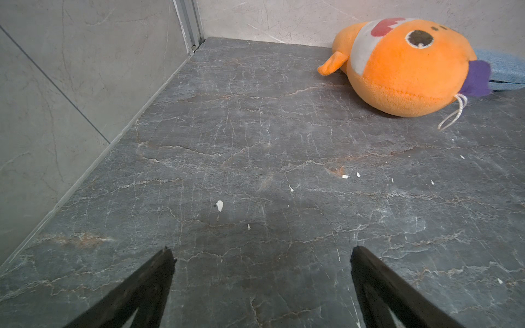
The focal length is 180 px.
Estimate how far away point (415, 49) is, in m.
0.173
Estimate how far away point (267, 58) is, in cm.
33.2
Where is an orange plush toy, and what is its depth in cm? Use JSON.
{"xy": [409, 64], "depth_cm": 17.5}
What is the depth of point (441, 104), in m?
0.185
